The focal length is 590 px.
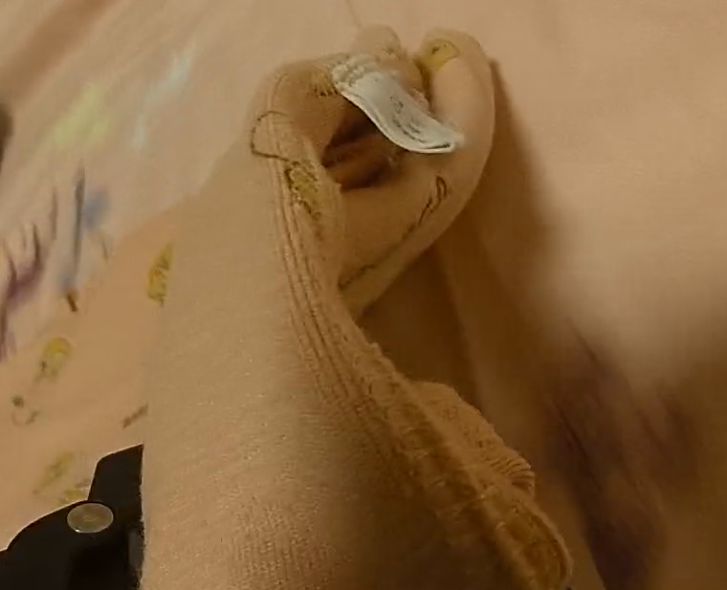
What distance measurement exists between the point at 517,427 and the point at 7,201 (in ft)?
1.530

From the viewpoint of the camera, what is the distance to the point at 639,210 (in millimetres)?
135

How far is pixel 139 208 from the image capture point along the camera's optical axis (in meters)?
0.282

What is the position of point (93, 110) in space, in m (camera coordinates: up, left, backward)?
(0.132, 0.188, -0.374)

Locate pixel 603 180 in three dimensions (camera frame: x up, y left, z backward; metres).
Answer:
(0.028, -0.063, -0.143)

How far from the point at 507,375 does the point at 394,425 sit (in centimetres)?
8.5

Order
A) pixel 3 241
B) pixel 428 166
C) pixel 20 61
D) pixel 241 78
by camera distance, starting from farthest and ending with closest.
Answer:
pixel 20 61 → pixel 3 241 → pixel 241 78 → pixel 428 166

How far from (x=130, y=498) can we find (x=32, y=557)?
0.059 ft

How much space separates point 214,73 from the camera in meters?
0.285

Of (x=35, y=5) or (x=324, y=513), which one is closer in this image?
(x=324, y=513)

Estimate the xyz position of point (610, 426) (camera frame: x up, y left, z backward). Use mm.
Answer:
(-29, -56, -122)

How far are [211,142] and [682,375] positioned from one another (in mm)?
220

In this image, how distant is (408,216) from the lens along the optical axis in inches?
5.17

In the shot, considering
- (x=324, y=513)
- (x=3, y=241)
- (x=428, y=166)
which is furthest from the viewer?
(x=3, y=241)

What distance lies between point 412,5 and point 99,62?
31.0 cm

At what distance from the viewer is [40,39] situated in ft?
1.525

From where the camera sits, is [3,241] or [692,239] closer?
[692,239]

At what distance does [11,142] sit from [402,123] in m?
0.538

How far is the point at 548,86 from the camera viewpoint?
0.529 feet

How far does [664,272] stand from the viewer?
12.6 centimetres

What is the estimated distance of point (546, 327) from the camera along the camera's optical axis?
0.140m

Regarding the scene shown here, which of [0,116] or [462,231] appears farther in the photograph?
[0,116]

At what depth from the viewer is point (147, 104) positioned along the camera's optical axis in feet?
1.057
